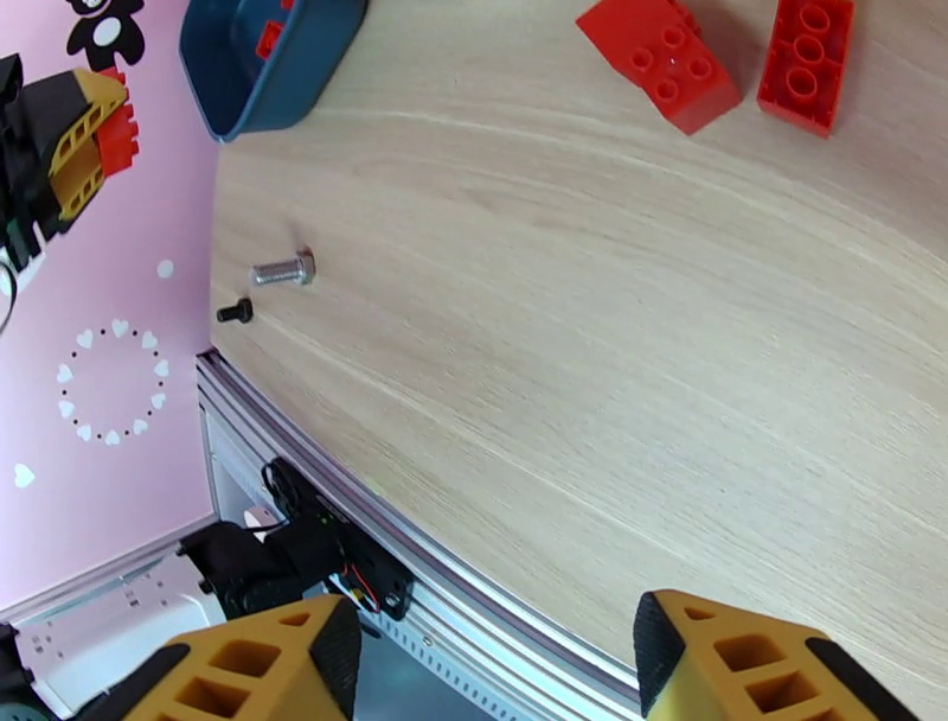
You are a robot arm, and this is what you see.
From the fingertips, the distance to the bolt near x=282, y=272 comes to 13 in.
